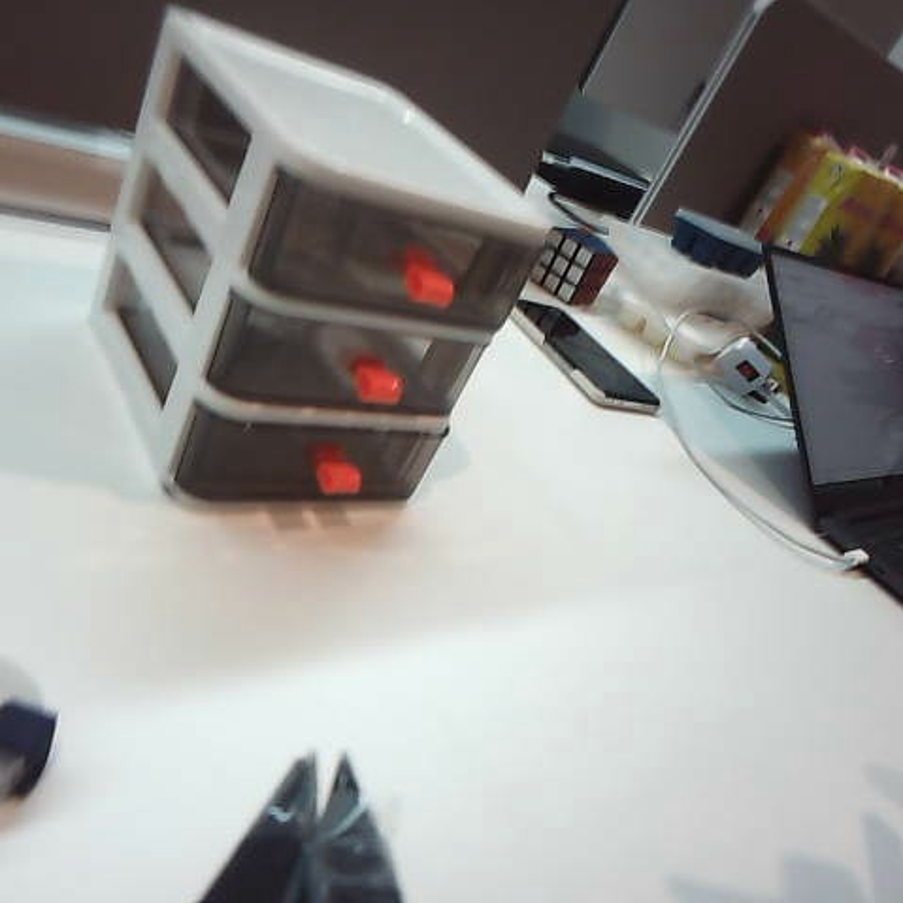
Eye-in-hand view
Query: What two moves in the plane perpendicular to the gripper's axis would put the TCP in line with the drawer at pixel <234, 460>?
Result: Go 69 millimeters to the left and 103 millimeters down.
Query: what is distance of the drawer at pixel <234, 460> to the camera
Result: Somewhere near 371 millimeters.
